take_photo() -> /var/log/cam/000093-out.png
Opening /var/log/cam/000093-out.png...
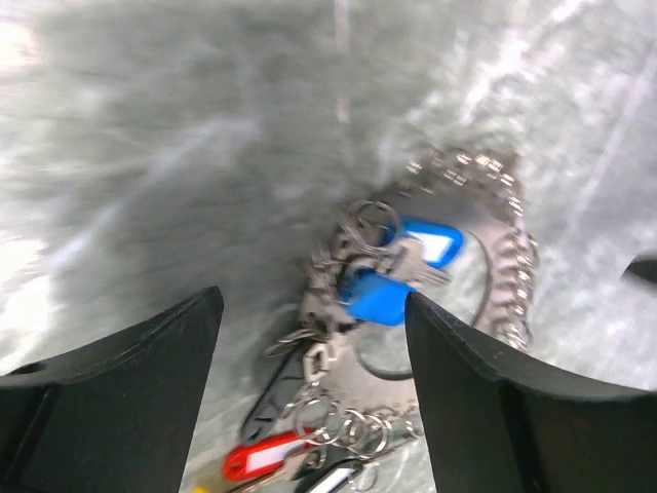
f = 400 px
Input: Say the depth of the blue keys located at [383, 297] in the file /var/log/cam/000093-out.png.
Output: 0.179 m
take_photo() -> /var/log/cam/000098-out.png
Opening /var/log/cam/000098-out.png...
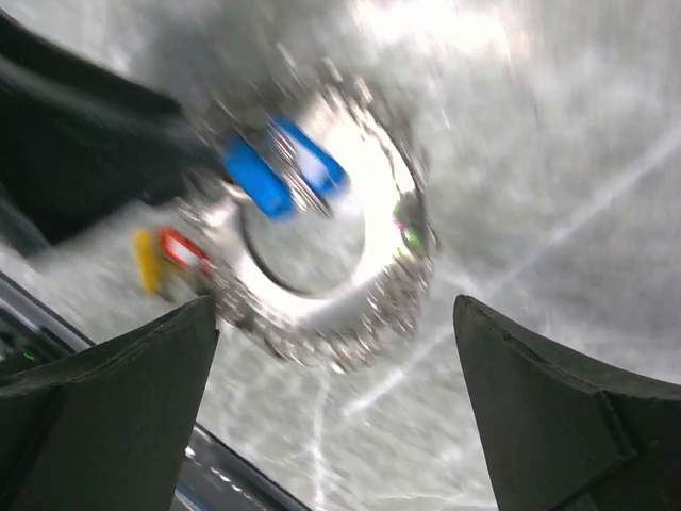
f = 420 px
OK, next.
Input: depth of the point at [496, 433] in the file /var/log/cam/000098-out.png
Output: 0.106 m
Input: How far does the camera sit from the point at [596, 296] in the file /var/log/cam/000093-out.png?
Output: 0.282 m
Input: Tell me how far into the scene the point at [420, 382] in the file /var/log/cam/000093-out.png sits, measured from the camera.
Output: 0.122 m
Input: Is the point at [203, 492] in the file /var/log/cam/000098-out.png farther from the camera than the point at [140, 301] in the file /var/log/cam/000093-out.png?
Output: yes
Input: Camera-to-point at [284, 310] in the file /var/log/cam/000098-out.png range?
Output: 0.256 m
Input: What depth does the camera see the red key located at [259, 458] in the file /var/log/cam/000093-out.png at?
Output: 0.194 m
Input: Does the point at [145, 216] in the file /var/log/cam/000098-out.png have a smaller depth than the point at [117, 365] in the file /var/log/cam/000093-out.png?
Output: no
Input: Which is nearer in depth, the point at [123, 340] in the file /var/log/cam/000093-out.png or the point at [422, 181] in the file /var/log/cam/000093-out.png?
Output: the point at [123, 340] in the file /var/log/cam/000093-out.png
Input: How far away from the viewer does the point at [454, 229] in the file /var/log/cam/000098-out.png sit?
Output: 0.188 m
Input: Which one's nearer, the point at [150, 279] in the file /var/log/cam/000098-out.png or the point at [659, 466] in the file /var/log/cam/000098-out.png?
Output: the point at [659, 466] in the file /var/log/cam/000098-out.png
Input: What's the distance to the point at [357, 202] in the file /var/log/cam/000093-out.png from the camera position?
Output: 0.166 m
